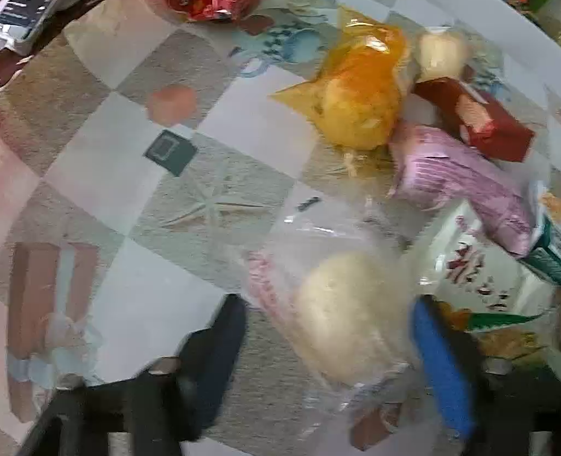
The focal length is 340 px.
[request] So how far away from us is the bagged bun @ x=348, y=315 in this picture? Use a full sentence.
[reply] The bagged bun @ x=348, y=315 has a depth from the camera of 11.5 cm.
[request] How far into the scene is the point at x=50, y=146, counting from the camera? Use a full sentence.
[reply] Looking through the camera, the point at x=50, y=146 is about 15.0 cm away.
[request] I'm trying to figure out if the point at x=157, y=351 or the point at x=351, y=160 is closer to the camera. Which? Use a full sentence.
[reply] Of the point at x=157, y=351 and the point at x=351, y=160, the camera is closer to the point at x=157, y=351.
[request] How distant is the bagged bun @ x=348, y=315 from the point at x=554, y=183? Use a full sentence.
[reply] The distance separating the point at x=554, y=183 and the bagged bun @ x=348, y=315 is roughly 23.6 cm.
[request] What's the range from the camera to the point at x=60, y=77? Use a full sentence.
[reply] In this image, the depth of the point at x=60, y=77 is roughly 14.9 cm.
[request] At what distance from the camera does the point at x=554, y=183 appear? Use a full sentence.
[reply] The image puts the point at x=554, y=183 at a depth of 21.2 cm.
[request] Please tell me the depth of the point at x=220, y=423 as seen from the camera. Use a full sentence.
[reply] As far as I can tell, the point at x=220, y=423 is 13.1 cm from the camera.
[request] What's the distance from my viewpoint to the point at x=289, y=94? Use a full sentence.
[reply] The camera is separated from the point at x=289, y=94 by 14.6 cm.
